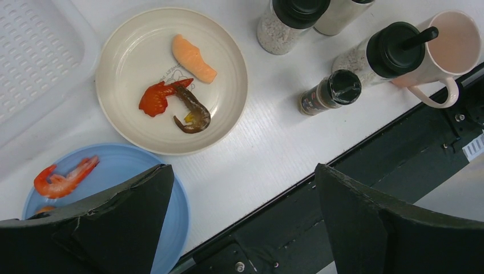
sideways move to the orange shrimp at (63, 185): 9 in to the left.
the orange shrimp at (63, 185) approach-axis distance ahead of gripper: 3 in.
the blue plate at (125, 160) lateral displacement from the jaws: 6 in to the left.
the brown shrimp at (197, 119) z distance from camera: 14 in.
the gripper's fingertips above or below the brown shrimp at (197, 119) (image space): Below.
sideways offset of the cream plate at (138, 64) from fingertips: 6 in to the left.
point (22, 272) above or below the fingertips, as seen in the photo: Below.
